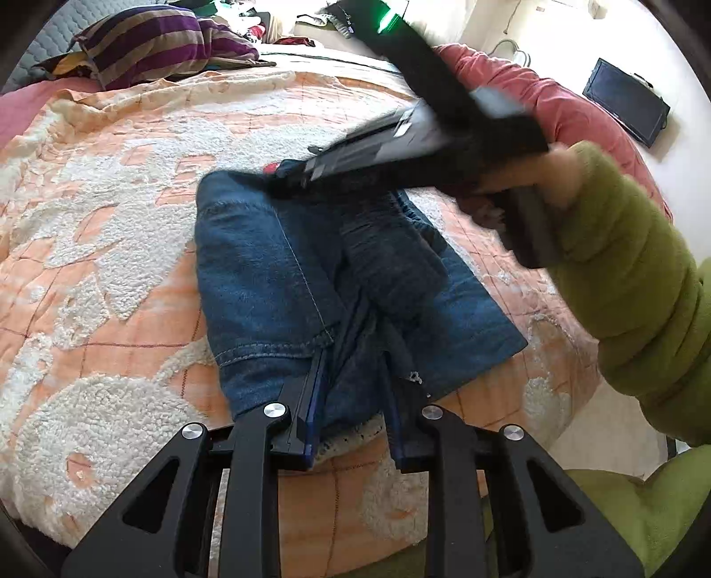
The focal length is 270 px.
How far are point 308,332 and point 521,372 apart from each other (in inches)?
6.60

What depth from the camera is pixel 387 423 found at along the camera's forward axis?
8.1cm

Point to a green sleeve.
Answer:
(630, 289)

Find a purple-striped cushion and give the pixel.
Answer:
(155, 40)

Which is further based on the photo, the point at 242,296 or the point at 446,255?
the point at 446,255

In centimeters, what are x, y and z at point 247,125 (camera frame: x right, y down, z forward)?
(-15.1, -24.1, 31.7)

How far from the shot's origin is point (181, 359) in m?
0.126

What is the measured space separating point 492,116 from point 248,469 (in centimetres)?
14.3

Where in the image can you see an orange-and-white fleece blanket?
[111, 187]

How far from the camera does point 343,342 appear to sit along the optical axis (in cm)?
11.7

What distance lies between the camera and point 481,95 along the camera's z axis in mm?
85

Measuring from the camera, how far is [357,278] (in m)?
0.136

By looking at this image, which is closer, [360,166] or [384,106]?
[360,166]

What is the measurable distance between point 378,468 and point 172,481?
103mm

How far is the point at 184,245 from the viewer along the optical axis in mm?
175

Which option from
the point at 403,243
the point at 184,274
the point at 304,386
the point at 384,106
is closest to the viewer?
the point at 304,386

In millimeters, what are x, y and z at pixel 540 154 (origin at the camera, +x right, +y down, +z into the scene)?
(83, -62, 88)

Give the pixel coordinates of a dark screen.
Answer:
[627,102]

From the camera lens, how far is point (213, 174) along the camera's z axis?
0.536 feet

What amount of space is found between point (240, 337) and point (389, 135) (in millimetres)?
117

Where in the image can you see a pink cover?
(555, 102)

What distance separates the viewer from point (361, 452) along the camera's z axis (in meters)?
0.123
